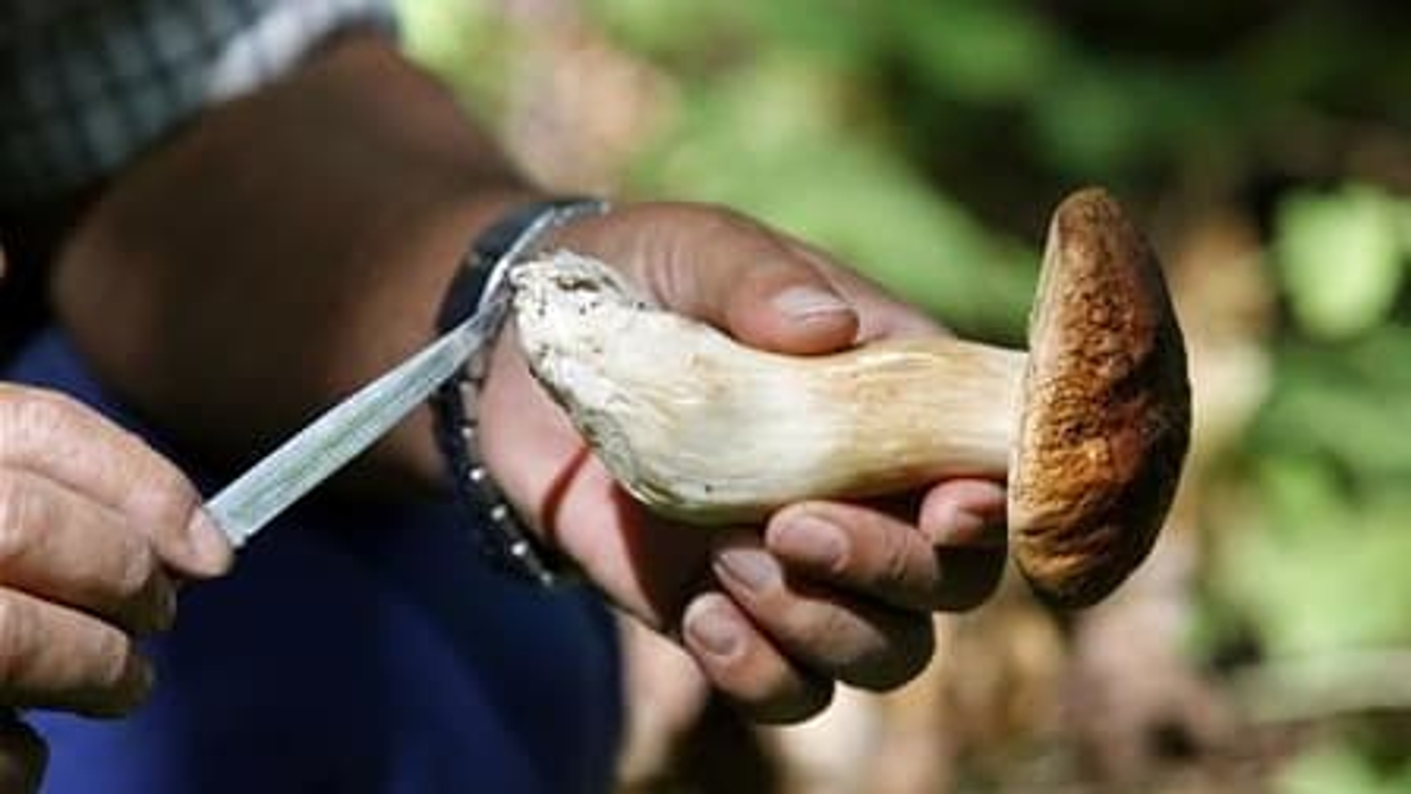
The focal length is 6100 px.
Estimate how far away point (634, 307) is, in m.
1.267
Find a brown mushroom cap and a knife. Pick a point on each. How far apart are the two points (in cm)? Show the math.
Brown mushroom cap: pixel (1097, 408), depth ~ 123.1 cm
Knife: pixel (344, 430), depth ~ 124.0 cm
Difference across the image ~ 15.2 cm
Depth difference = 124.0 - 123.1 = 0.9 cm
Total distance = sqrt(difference across the image**2 + depth difference**2) = sqrt(15.2**2 + 0.9**2) = 15.2 cm
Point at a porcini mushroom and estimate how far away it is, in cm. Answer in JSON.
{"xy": [892, 404], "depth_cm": 126.6}
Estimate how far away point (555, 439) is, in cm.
135.7
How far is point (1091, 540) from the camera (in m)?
1.244
